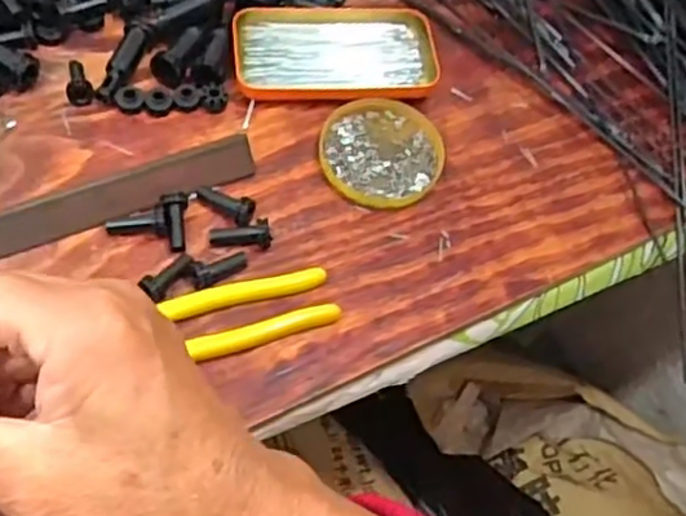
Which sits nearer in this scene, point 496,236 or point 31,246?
point 31,246

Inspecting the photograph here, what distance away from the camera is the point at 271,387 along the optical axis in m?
0.458

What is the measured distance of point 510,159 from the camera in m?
0.578

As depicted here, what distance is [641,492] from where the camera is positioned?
3.810ft

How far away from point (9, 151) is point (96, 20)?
12.8cm

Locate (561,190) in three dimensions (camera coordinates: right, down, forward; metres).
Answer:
(0.153, -0.046, 0.580)

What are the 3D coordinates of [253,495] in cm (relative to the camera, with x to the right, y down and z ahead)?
(-2.6, 6.9, 22.5)

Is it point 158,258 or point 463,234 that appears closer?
point 158,258

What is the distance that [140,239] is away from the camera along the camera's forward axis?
49.3 centimetres

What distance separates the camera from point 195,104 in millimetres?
549

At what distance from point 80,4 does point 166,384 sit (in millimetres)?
427

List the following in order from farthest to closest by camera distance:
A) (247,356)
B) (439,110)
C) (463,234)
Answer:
(439,110) > (463,234) > (247,356)

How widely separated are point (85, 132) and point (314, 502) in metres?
0.372

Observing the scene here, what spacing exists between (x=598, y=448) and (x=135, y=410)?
1.071 meters

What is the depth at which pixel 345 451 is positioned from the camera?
3.900ft

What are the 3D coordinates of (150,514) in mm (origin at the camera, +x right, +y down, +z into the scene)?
(-52, 70, 208)

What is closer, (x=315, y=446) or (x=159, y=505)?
(x=159, y=505)

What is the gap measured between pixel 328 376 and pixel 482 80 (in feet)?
0.904

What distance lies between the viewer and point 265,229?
0.500m

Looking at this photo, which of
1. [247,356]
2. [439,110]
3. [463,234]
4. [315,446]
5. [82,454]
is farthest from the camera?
[315,446]

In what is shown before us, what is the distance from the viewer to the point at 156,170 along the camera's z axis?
49.9 centimetres

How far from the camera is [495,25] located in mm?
645

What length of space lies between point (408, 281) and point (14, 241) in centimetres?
25.0
